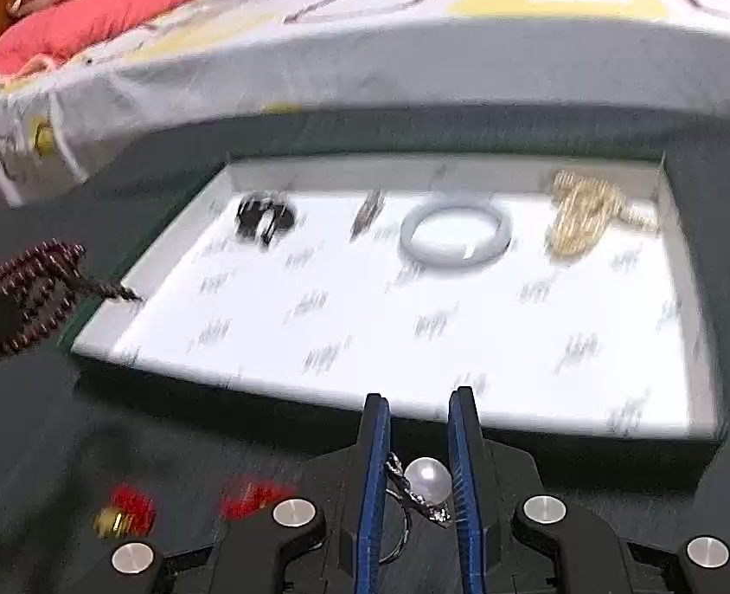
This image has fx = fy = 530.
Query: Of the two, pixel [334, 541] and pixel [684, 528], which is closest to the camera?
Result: pixel [334, 541]
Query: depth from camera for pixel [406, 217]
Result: 13.2 inches
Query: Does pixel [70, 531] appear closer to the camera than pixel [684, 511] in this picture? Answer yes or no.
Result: no
